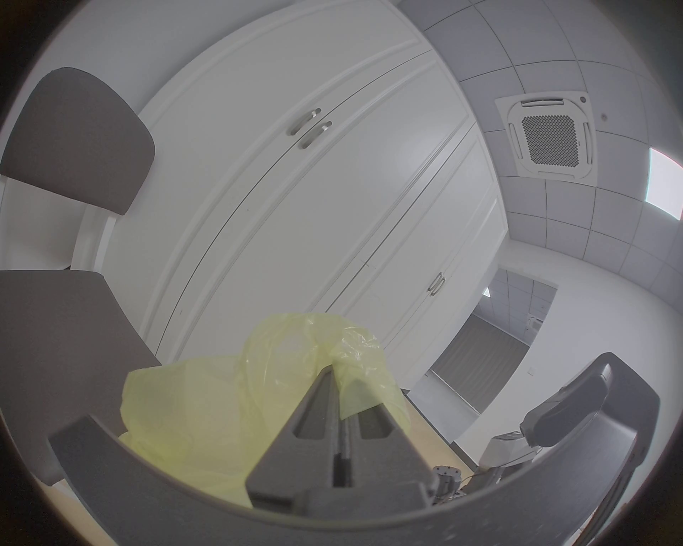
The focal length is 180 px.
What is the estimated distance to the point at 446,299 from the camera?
0.90 meters

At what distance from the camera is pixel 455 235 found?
757 mm

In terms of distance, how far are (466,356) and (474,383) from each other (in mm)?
932

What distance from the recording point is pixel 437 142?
0.56 m

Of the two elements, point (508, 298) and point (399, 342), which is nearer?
point (399, 342)

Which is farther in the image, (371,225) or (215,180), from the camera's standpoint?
(371,225)

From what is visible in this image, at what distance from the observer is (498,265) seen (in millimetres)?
2295

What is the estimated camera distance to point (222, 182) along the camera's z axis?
1.198 feet

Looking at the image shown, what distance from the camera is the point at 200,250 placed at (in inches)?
15.47

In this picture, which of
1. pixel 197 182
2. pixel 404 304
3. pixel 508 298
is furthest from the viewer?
pixel 508 298

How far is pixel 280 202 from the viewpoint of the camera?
44.0 centimetres

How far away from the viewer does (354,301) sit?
64.1cm

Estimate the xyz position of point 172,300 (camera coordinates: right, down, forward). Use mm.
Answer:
(-464, 74, 394)

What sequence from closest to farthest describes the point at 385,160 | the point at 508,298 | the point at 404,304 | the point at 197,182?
the point at 197,182 → the point at 385,160 → the point at 404,304 → the point at 508,298

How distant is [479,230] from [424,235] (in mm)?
461

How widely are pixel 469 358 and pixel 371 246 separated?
22.205 ft

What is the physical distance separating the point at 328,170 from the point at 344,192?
0.08m

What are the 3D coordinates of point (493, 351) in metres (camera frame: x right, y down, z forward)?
(4.906, 2.502, 4.572)

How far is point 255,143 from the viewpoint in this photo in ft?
1.19

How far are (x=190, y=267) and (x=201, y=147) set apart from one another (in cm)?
29.8

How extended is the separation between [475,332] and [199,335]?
242.41 inches

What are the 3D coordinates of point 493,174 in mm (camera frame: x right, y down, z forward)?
(844, -555, 759)

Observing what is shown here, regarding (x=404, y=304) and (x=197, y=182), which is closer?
(x=197, y=182)
